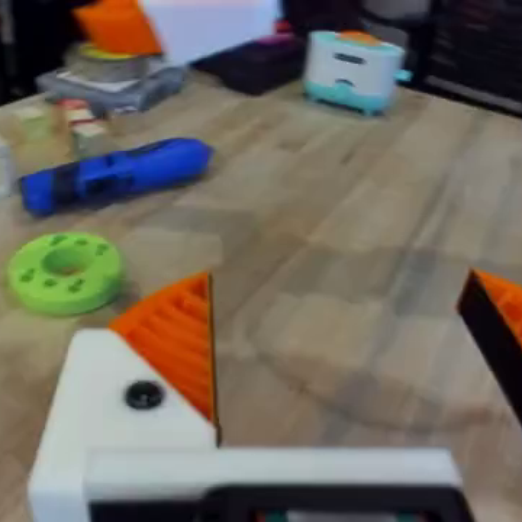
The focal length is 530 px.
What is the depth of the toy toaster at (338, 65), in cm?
76.7
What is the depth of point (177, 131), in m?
0.681
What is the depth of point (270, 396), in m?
0.357
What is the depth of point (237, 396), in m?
0.354
